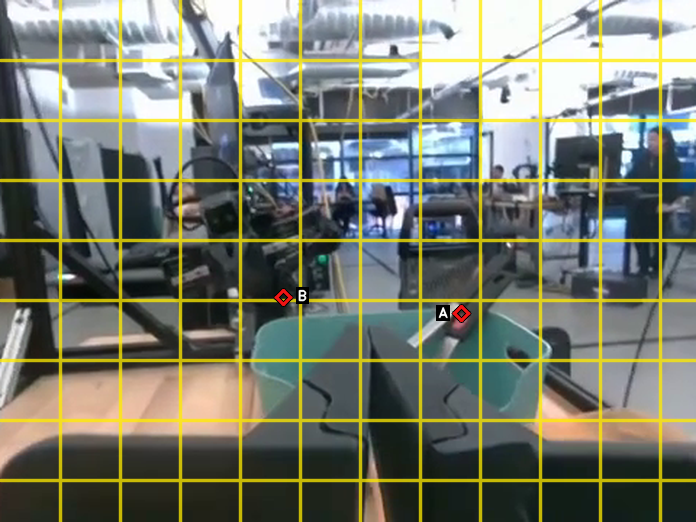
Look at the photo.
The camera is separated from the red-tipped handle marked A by 55.6 cm.
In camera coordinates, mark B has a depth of 72.2 cm.
